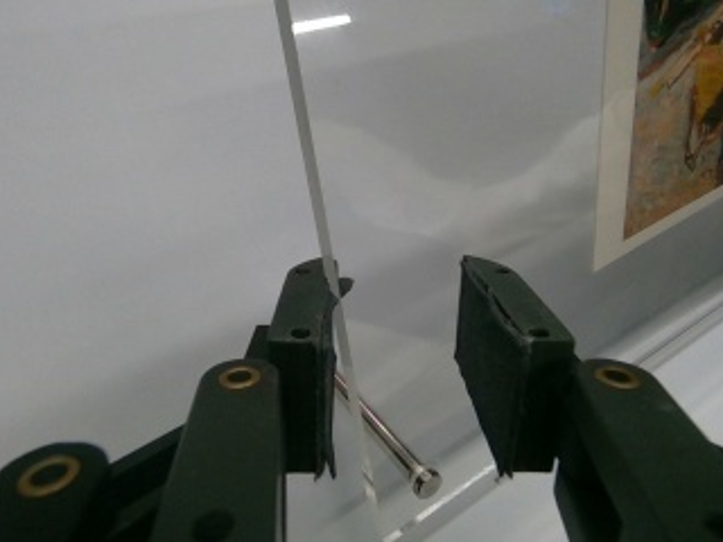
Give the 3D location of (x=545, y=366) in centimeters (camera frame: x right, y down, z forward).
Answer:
(3.0, 1.6, 8.0)

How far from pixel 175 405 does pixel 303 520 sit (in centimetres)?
5.5

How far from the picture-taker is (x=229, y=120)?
24.1 cm

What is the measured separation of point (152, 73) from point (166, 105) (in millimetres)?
28

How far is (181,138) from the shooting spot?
0.748 feet

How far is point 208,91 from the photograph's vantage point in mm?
253

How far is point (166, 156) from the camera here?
0.219 meters

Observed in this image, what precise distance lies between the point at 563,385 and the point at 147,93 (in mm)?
241

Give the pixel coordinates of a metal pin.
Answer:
(387, 436)

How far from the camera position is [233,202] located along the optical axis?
20.9 centimetres

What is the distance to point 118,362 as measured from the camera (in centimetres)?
15.8

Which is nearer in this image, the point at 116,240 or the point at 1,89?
the point at 116,240

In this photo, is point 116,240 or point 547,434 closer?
point 547,434

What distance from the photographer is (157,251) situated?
187 mm

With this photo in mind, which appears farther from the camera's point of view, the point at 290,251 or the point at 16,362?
the point at 290,251

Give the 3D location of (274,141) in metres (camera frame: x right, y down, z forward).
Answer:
(-0.043, -0.063, 0.238)

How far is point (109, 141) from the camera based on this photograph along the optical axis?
0.219 meters

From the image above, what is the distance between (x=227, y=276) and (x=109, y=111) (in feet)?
0.377
